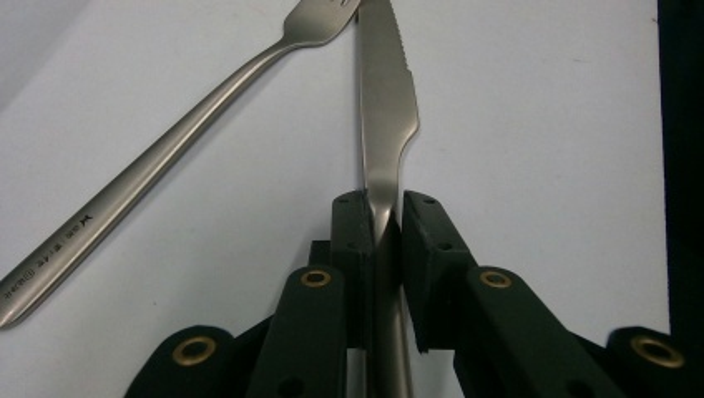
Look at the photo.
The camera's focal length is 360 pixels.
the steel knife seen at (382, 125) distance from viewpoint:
11 cm
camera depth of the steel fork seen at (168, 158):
12 cm
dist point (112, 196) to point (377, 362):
10 cm
